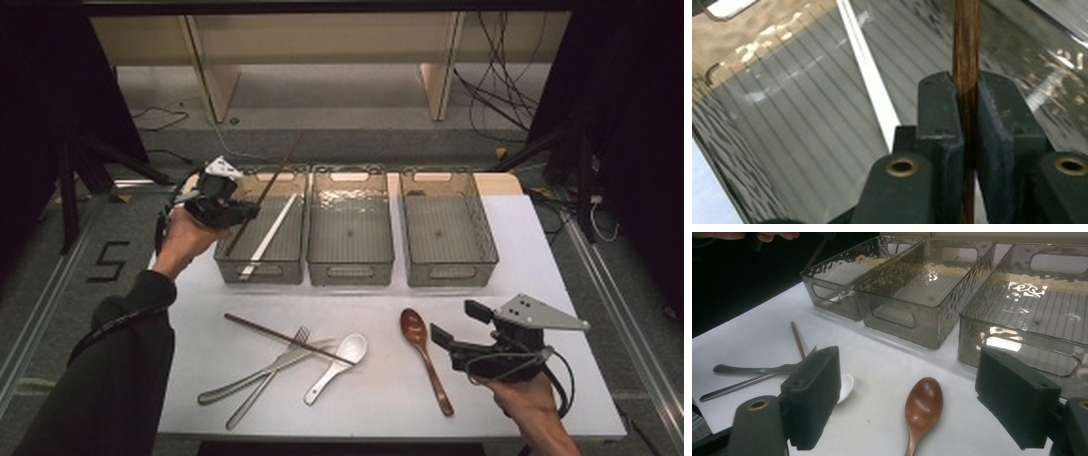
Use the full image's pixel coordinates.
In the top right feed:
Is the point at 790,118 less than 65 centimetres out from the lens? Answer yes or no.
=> yes
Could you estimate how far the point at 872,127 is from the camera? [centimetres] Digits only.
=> 25.9
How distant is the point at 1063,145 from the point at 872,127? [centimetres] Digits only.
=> 12.0
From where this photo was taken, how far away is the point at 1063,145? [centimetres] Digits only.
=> 23.0
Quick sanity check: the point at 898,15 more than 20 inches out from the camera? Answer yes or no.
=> no
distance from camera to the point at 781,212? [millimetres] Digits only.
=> 229
